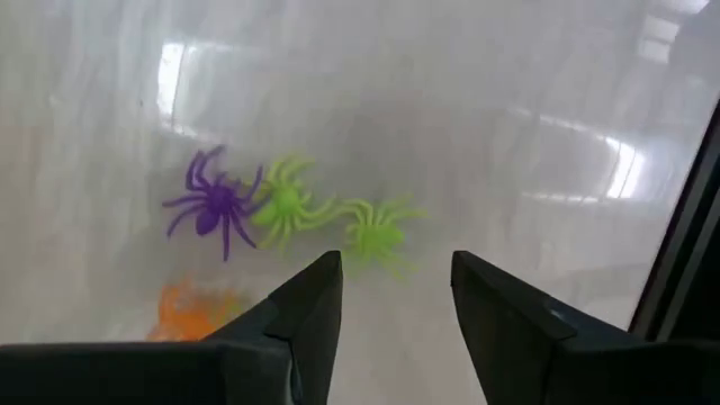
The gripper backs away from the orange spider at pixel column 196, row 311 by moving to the right.
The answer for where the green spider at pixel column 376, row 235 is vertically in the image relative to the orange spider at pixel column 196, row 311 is up.
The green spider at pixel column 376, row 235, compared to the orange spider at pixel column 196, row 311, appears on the right side in the image.
